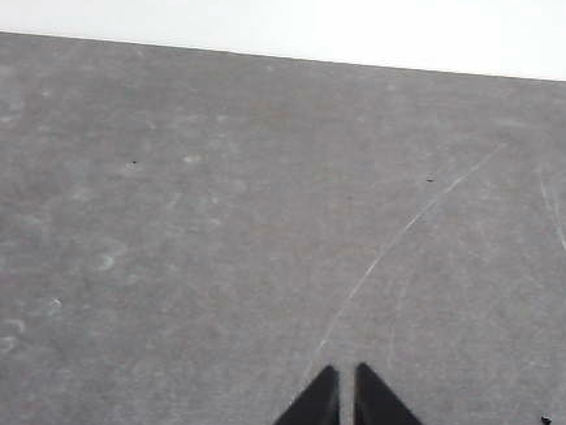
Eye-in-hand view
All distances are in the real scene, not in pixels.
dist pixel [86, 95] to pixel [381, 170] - 10.8 inches
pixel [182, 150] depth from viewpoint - 18.6 inches
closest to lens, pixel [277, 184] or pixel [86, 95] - Pixel [277, 184]
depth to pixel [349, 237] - 15.0 inches
